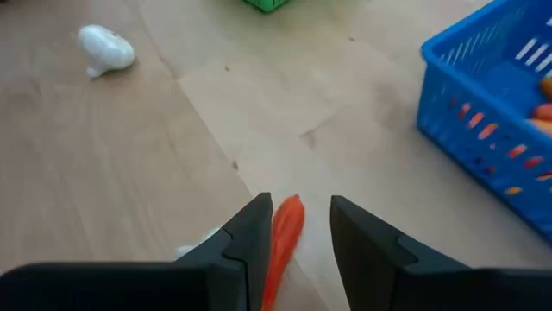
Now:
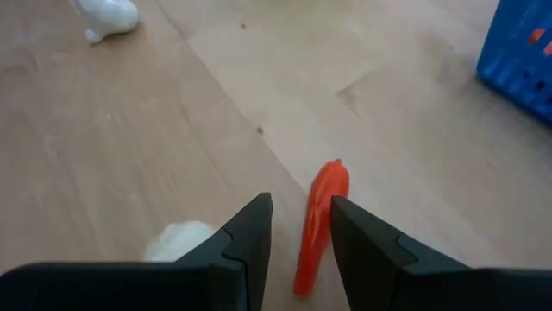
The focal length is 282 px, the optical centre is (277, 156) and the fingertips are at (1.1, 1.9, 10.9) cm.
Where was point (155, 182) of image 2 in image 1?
[144, 208]
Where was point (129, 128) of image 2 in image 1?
[123, 158]
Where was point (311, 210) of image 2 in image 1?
[274, 239]
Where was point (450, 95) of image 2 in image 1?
[395, 140]
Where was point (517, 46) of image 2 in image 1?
[439, 108]
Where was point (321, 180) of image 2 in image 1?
[282, 213]
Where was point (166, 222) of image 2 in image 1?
[154, 243]
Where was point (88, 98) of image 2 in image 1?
[87, 129]
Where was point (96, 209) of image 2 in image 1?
[92, 230]
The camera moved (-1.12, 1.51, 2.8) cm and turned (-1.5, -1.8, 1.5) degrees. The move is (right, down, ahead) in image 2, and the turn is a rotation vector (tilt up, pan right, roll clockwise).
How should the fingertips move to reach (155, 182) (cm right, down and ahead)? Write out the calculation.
Same point in image 1: (144, 208)
Lens distortion: small
Without the rotation = (144, 208) rotated by (1.5, 1.8, -1.5) degrees = (157, 203)
Shift in y = 203 - 182 = 21 px
Pixels from centre = 203 - 156 = 47 px
Depth = (focal length * move down - pixels from centre * move ahead) / shift = (282 * 1.51 - 47 * 2.8) / 21 = (425.82 - 131.6) / 21 = 294.22 / 21 = 14.0 cm
Right of the camera = (x - centre x) * depth / focal length = (155 - 277) * 14.0 / 282 = -6.1 cm
Down from the camera = (y - centre y) * depth / focal length = (182 - 156) * 14.0 / 282 = 1.3 cm
From the fingertips = (right, down, depth) - fingertips = (-6.1, 1.3, 14.0) - (1.1, 1.9, 10.9) = (-7.2, -0.6, 3.1) cm
Would the fingertips close on that exact spot? no
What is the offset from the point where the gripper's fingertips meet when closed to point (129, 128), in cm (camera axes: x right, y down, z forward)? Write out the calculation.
Same point in image 1: (123, 158)
Lens distortion: small
Without the rotation = (123, 158) rotated by (1.5, 1.8, -1.5) degrees = (134, 154)
Shift in y = 154 - 128 = 26 px
Pixels from centre = 154 - 156 = -2 px
Depth = (focal length * move down - pixels from centre * move ahead) / shift = (282 * 1.51 - (-2) * 2.8) / 26 = (425.82 - (-5.6)) / 26 = 431.42 / 26 = 16.6 cm
Right of the camera = (x - centre x) * depth / focal length = (129 - 277) * 16.6 / 282 = -8.7 cm
Down from the camera = (y - centre y) * depth / focal length = (128 - 156) * 16.6 / 282 = -1.6 cm
From the fingertips = (right, down, depth) - fingertips = (-8.7, -1.6, 16.6) - (1.1, 1.9, 10.9) = (-9.8, -3.5, 5.7) cm
Would the fingertips close on that exact spot? no
